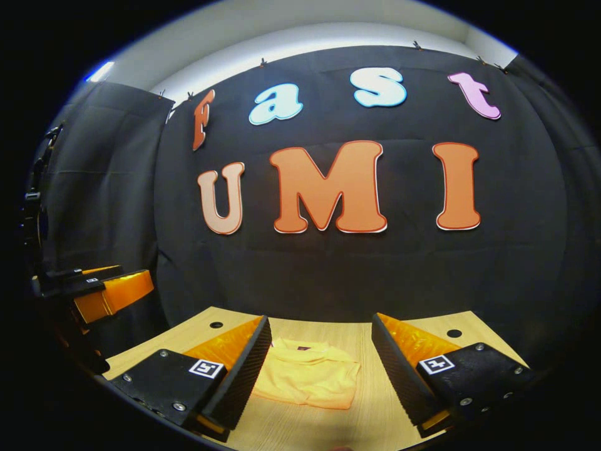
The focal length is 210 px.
the shirt located at (308, 379) distance from the spot at pixel (413, 293): 17.7 inches.
range to the spot at pixel (459, 208): 18.7 inches.
the shirt located at (308, 379) depth (from camera): 13.7 inches.
range to the spot at pixel (407, 305): 22.3 inches.
distance camera to the spot at pixel (211, 129): 29.1 inches.
the spot at pixel (391, 184) / the spot at pixel (407, 305) distance: 18.1 inches.
the spot at pixel (211, 129) → the spot at pixel (323, 205) length: 25.2 inches.
